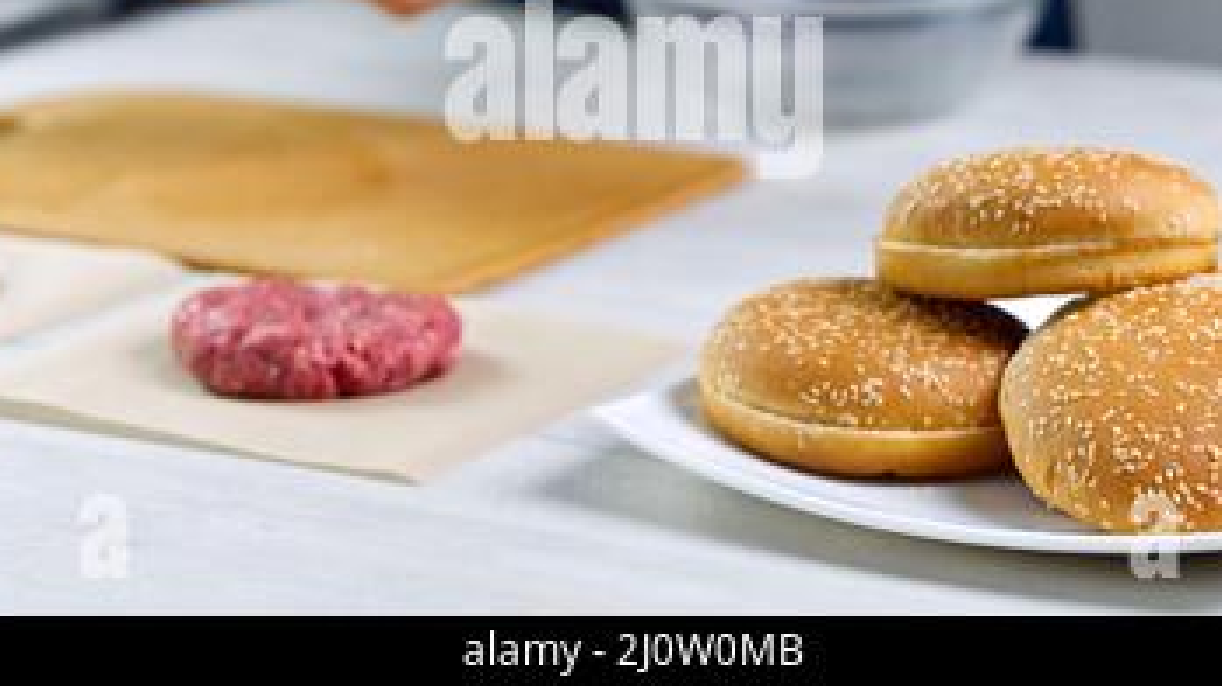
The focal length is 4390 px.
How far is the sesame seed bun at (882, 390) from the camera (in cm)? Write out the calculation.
Endpoints: (699, 355), (996, 398)
Real size ≈ 8.9 cm
Size in pixels = √((996 - 699)² + (398 - 355)²) = 300 px
Distance = focal length × real size / size in pixels = 4390 × 8.9 / 300 = 130.2 cm
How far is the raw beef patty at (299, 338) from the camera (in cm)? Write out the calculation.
Endpoints: (169, 338), (461, 338)
Real size ≈ 9.5 cm
Size in pixels = 461 - 169 = 292 px
Distance = focal length × real size / size in pixels = 4390 × 9.5 / 292 = 142.8 cm
